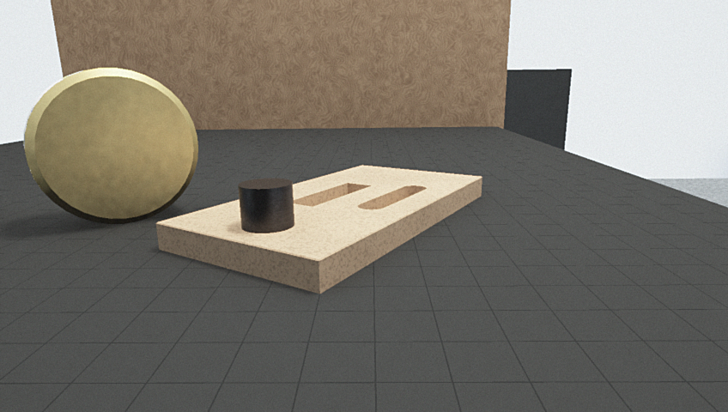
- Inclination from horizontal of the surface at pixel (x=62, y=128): 90°
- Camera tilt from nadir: 75°
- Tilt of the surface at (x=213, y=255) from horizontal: 90°
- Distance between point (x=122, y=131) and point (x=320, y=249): 0.15m
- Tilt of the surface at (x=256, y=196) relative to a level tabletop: 90°
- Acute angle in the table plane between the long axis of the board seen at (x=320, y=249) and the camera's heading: 32°
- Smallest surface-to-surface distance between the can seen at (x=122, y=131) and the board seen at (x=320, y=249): 0.04m
